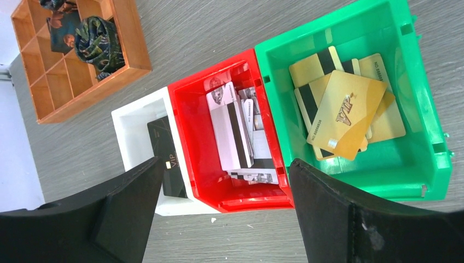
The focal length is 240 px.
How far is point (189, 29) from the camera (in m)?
0.358
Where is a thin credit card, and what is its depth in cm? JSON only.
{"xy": [353, 94], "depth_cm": 24.2}
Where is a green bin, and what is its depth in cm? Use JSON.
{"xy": [400, 170], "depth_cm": 23.6}
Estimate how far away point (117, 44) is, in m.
0.366
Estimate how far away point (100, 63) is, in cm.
38.1
